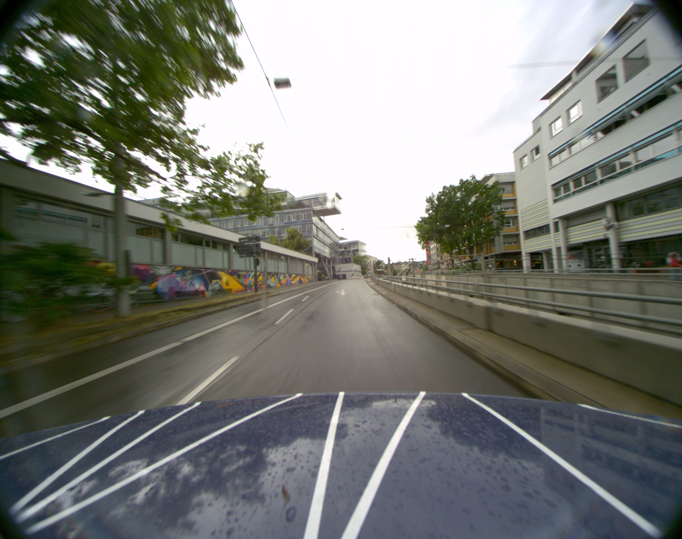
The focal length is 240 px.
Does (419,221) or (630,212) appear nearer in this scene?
(630,212)

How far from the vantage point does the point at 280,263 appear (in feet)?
103

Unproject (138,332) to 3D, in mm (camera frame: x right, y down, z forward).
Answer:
(-5958, 1761, 7008)

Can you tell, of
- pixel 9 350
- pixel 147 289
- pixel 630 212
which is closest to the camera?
pixel 9 350

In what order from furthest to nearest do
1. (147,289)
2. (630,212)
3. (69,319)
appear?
(630,212) > (147,289) > (69,319)

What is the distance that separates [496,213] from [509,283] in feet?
98.8

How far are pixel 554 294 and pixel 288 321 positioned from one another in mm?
14219

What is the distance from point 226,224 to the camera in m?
70.8

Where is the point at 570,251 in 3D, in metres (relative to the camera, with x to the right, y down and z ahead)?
(26.87, -2.48, 28.26)

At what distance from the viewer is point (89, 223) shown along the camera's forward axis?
1404cm

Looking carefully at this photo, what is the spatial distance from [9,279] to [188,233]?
12.6 m

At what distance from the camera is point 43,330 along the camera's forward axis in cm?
561

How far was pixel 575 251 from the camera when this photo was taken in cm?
2744

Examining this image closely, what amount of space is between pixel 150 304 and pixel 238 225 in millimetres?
56329

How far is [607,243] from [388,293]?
22.3 metres

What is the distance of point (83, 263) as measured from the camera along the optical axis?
18.8 ft

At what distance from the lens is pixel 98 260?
668 centimetres

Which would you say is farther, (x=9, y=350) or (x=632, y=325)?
(x=632, y=325)

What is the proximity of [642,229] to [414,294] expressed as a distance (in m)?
21.4

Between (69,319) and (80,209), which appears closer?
(69,319)

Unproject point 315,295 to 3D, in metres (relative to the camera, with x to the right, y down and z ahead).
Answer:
(-2.01, 1.70, 17.76)

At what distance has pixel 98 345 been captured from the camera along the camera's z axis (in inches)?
229

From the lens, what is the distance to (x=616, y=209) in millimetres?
20199
